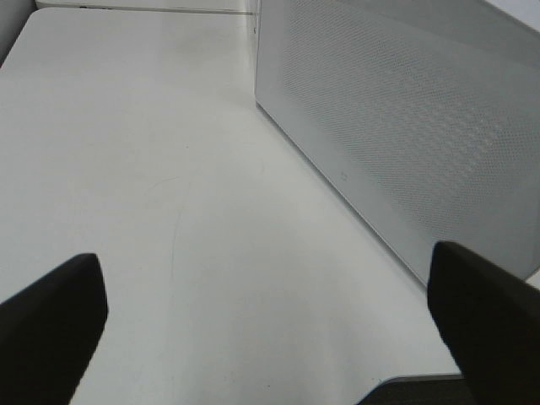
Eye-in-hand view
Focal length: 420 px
Q: distance from the spot at (271,183) to the spot at (280,127)? I need it in cm. Reply in plain English.
A: The segment joining the spot at (271,183) and the spot at (280,127) has a length of 9.4 centimeters.
Q: between the spot at (402,126) and the spot at (280,127) which is further from camera
Reply in plain English.
A: Ranking the spot at (402,126) and the spot at (280,127) by depth, the farther comes out as the spot at (280,127).
Q: Which one's nearer, the spot at (223,349) or the spot at (56,378)? Reply in plain English.
A: Of the spot at (223,349) and the spot at (56,378), the camera is closer to the spot at (56,378).
Q: Estimate the distance from the camera to the spot at (271,183). I need it in cm. Reply in plain English.
A: The range from the camera to the spot at (271,183) is 46.6 centimeters.
